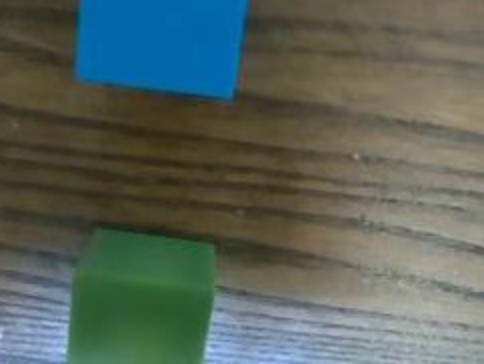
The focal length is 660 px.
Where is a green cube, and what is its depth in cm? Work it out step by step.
Position in the image: (141, 319)
Edge pixels: (71, 308), (208, 328)
Apparent size = sqrt((208 - 71)^2 + (328 - 308)^2) = 138 px
Real size ≈ 2.5 cm
Distance = focal length * real size / apparent size = 660 * 2.5 / 138 = 12.0 cm
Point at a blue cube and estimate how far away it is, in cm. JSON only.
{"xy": [167, 1], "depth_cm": 10.1}
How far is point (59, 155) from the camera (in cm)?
13.7
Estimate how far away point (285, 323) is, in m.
0.146
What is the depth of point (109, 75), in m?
0.105
